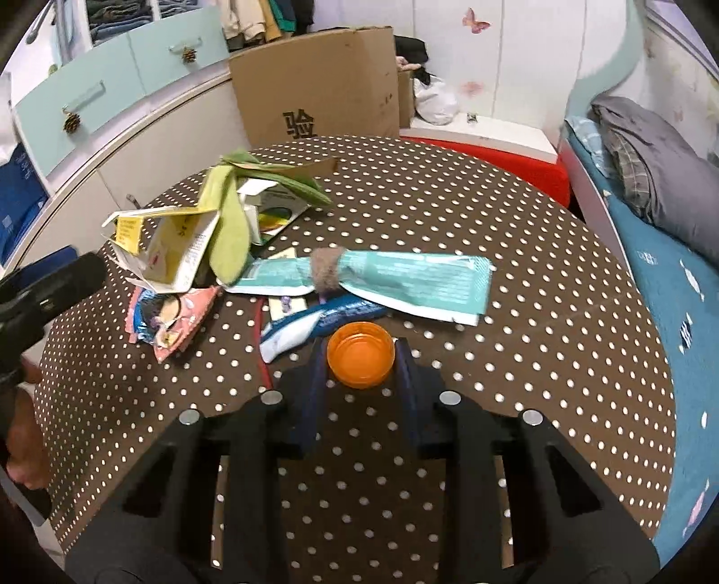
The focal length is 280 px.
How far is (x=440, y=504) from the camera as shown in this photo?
0.08 meters

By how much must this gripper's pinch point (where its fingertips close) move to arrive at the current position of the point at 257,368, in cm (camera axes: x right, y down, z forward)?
(-5.4, 1.0, 0.0)

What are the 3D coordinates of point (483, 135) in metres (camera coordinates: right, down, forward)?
(0.496, -0.577, 0.945)

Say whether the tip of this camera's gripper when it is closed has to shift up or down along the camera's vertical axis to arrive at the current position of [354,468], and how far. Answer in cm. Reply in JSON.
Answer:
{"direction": "down", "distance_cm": 4.4}

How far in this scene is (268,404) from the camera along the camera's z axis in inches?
2.88

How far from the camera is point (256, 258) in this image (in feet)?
0.57

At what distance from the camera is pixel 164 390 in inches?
4.80

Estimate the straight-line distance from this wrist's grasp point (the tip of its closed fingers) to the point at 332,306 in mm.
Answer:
27

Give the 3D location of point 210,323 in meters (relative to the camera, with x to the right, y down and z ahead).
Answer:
(-0.091, 0.028, 0.148)

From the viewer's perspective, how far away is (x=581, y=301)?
0.13 metres

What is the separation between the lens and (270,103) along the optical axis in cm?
68.1

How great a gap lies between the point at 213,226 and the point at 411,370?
0.434 feet

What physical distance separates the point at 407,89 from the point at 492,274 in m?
1.05

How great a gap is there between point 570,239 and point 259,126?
0.90 m

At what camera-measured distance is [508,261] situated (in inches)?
6.11

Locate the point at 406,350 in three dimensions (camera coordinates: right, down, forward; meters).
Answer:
(0.018, 0.029, 0.105)

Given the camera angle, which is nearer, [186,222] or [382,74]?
[186,222]

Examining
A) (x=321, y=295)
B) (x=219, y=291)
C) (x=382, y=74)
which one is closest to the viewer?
(x=321, y=295)

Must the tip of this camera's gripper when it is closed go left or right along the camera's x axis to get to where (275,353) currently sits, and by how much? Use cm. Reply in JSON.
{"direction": "left", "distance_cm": 4.2}

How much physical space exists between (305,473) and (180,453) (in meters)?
0.07

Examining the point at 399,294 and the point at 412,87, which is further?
the point at 412,87

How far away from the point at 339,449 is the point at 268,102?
2.878 ft

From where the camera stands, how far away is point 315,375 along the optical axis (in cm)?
9.0

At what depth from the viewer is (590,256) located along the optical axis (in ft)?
0.49

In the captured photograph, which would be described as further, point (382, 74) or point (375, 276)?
point (382, 74)

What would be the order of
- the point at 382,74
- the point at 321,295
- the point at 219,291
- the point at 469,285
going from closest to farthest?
1. the point at 469,285
2. the point at 321,295
3. the point at 219,291
4. the point at 382,74

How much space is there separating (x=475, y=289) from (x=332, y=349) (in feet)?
0.22
